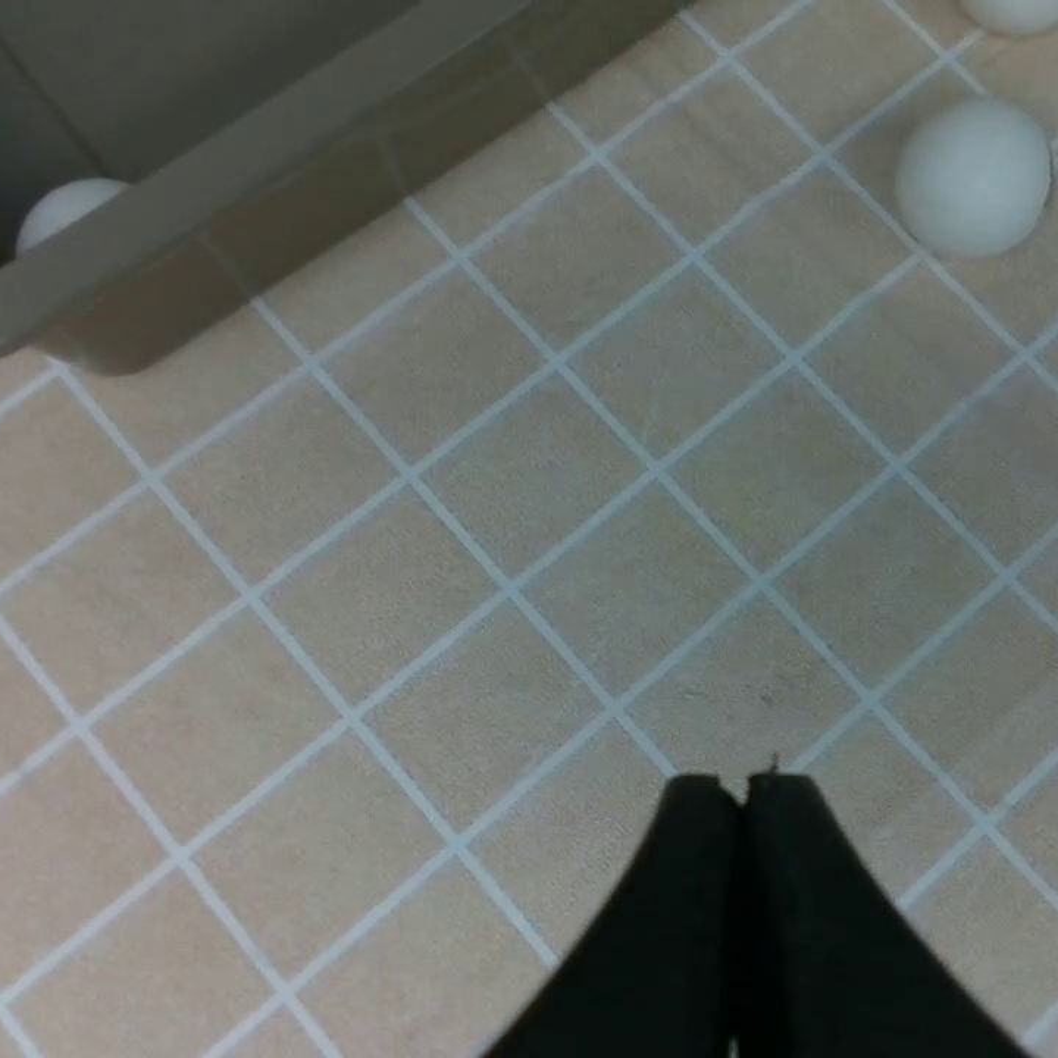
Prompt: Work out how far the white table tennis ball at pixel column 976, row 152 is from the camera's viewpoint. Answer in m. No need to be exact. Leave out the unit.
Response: 0.33

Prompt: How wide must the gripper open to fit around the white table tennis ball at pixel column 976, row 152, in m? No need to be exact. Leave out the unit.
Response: 0.04

